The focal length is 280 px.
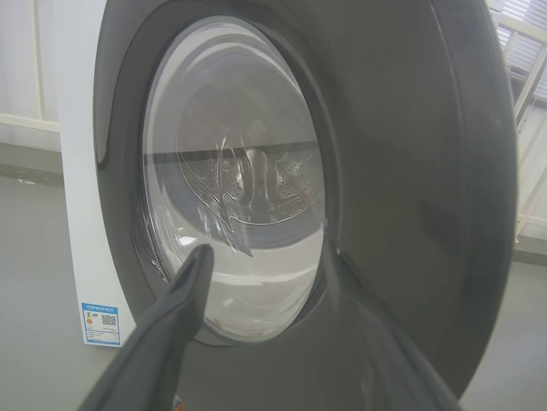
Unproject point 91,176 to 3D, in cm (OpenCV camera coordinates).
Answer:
(-27.5, -4.3, 43.3)

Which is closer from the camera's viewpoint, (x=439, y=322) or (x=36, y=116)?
(x=439, y=322)

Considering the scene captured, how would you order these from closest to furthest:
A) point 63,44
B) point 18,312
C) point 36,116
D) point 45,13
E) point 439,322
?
point 439,322, point 63,44, point 18,312, point 45,13, point 36,116

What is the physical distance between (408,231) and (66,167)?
19.17 inches

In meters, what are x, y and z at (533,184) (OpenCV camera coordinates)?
(1.432, -0.116, 1.516)

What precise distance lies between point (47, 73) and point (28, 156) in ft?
1.275

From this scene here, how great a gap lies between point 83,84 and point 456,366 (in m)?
0.489

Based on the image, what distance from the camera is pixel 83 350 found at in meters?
0.580

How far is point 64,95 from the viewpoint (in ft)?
1.287

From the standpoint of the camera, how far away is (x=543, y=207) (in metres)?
1.571

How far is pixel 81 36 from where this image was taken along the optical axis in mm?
369

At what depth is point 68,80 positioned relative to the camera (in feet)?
1.266

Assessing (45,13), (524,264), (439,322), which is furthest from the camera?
(524,264)

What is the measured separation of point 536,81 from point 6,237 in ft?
7.323

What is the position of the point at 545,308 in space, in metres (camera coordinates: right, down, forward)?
(1.146, 0.432, 1.121)

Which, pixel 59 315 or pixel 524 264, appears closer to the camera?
pixel 59 315

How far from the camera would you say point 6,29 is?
110.6cm

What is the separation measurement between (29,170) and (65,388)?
1.083m

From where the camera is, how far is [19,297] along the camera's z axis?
675mm

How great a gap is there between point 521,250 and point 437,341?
1861mm

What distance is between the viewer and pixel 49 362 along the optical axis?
0.542 meters

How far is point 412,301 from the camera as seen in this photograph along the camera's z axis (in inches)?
4.65
